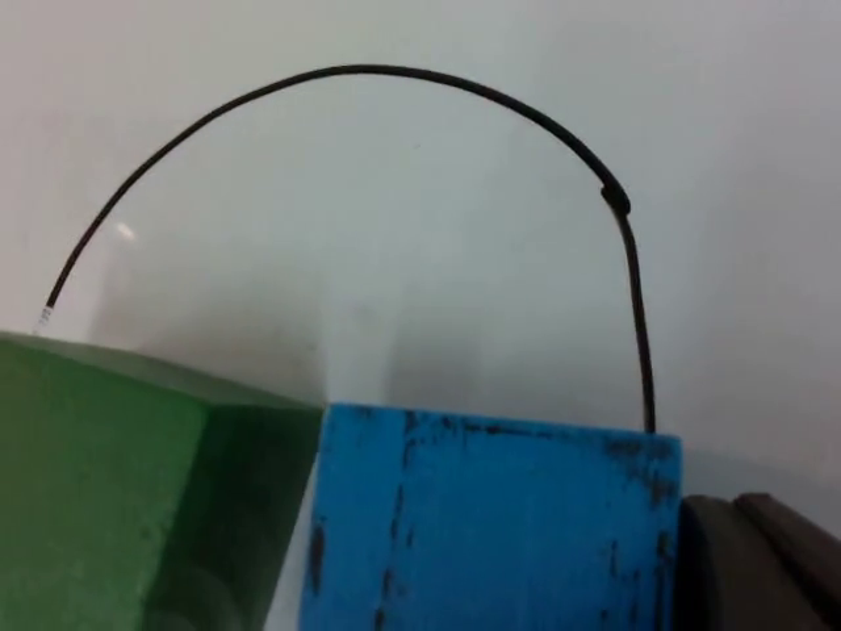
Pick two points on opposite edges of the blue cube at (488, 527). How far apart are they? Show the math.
Physical size ≈ 4.7 cm
Endpoints: (313, 516), (676, 540)
Size in the image = √((676 − 313)² + (540 − 516)²) = 364 px
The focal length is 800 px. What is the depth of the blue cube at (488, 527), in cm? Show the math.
Distance from the camera = focal length × physical size / size in the image = 800 × 4.7 / 364 = 10.3 cm
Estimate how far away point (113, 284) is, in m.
0.186
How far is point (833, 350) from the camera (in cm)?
14.8
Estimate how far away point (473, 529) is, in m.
0.104
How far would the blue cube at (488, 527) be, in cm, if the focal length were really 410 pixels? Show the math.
Distance from the camera = focal length × physical size / size in the image = 410 × 4.7 / 364 = 5.3 cm
